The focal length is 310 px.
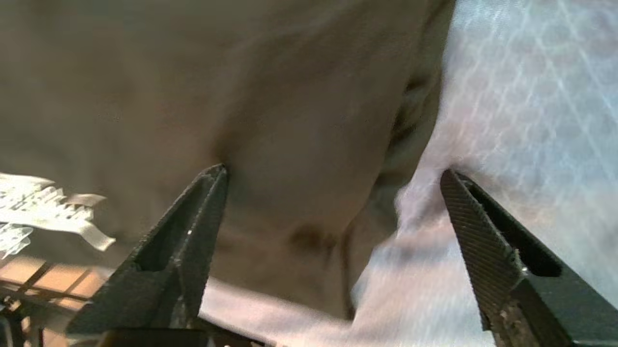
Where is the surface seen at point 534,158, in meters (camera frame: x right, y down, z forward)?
(0.075, -0.006, 0.104)

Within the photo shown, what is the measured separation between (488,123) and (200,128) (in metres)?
0.103

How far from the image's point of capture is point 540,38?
8.7cm

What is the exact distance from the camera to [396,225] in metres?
0.133

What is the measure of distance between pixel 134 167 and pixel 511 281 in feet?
0.501

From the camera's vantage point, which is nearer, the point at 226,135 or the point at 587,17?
the point at 587,17

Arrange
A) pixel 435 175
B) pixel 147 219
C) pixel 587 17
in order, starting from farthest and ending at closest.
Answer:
pixel 147 219, pixel 435 175, pixel 587 17

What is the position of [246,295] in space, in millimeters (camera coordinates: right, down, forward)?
(-38, 72, 184)

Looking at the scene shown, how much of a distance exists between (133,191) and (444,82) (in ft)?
0.485

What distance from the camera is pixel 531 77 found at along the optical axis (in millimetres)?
92

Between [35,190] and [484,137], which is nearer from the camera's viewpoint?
[484,137]

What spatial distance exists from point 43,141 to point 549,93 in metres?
0.218

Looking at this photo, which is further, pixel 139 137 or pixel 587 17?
pixel 139 137

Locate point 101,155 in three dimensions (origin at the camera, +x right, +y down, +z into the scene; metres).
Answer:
(-0.102, -0.010, 0.151)

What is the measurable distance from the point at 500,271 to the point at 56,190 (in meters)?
0.217

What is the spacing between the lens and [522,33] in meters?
0.088

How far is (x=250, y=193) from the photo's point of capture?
12.9cm

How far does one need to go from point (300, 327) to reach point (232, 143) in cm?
13.5

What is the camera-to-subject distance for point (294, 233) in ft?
0.452

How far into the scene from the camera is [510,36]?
89 mm

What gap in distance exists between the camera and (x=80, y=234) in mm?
186

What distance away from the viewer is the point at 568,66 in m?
0.088

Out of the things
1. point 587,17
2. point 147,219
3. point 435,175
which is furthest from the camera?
point 147,219
